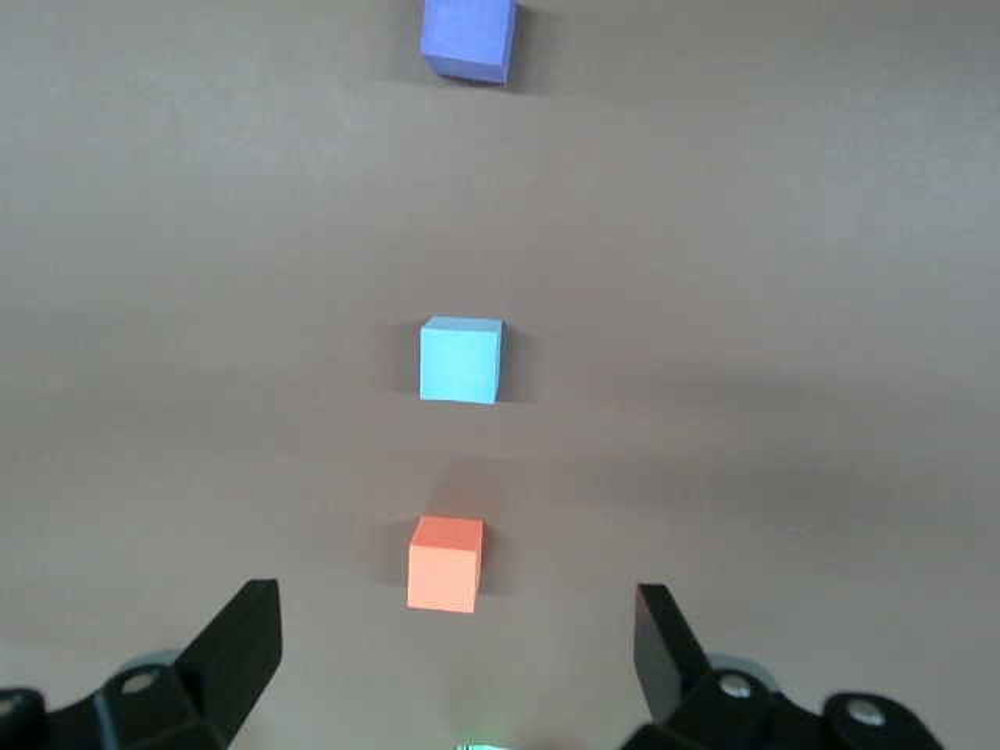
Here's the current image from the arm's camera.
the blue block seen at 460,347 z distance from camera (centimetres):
47.2
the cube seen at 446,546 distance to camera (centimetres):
54.4
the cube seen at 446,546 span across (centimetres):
6.3
